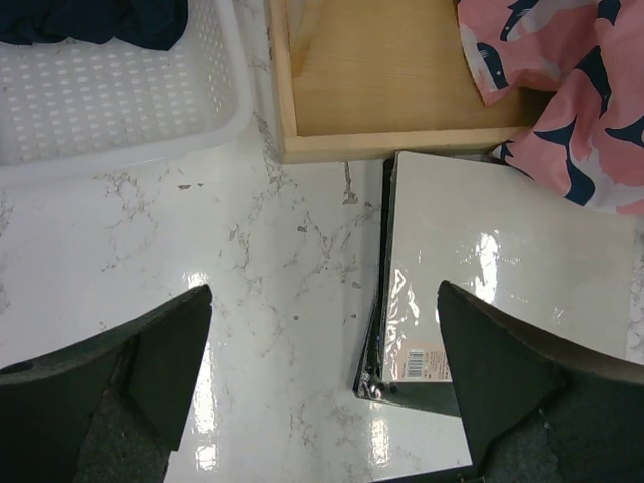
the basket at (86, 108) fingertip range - 0.365 m
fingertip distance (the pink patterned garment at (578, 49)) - 0.428 m
